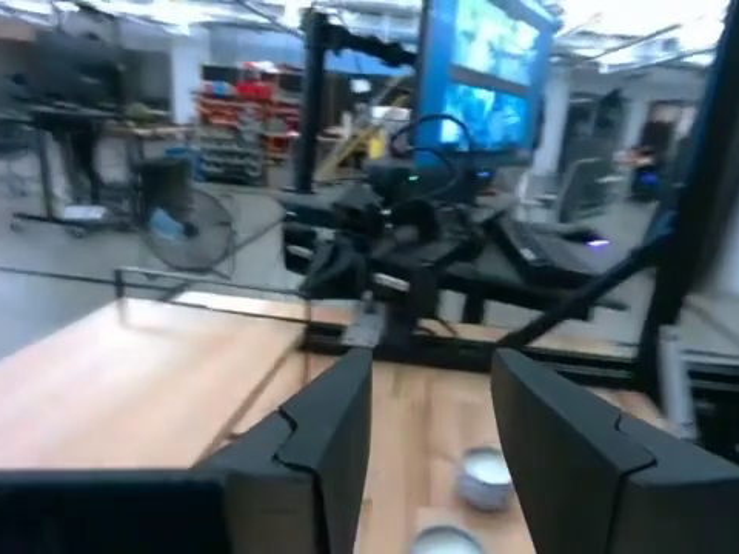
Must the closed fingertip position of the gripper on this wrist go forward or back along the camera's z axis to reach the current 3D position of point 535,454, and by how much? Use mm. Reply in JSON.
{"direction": "back", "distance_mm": 27}

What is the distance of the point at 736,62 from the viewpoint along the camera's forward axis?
1.812 feet

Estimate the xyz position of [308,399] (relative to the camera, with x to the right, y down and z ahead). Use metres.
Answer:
(-0.010, 0.019, 0.079)

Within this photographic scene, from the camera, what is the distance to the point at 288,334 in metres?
0.714

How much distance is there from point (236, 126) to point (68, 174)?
4.193ft

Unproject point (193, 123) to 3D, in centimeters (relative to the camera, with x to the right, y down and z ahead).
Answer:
(-139.2, -121.1, 400.0)

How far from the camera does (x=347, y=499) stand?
0.251 ft

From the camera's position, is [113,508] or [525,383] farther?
[525,383]

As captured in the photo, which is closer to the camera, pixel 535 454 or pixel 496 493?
pixel 535 454

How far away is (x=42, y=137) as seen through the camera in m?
3.666

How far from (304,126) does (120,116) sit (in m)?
3.223

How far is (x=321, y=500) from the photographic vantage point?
0.060 meters

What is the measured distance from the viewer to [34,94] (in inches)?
138.51

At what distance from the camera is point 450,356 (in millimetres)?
761

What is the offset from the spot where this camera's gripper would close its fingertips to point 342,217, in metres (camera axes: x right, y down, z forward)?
(-0.044, -0.086, 0.453)

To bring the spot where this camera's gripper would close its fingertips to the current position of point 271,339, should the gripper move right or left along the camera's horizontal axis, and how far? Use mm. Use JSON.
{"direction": "left", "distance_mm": 150}

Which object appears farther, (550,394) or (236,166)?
(236,166)

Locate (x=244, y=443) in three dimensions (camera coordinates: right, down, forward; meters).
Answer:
(-0.016, 0.022, 0.066)

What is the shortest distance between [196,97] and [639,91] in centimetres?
344.9

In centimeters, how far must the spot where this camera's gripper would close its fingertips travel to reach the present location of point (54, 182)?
441.7

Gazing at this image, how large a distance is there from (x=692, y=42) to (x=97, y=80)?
4.334 metres

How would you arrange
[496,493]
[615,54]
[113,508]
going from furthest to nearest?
[615,54]
[496,493]
[113,508]

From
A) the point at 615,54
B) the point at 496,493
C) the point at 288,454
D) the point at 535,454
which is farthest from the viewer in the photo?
the point at 615,54

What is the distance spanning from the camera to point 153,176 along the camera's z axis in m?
3.424

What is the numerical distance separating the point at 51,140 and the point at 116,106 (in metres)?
0.567

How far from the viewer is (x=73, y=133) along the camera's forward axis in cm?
369.2

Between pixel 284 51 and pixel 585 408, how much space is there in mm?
4300
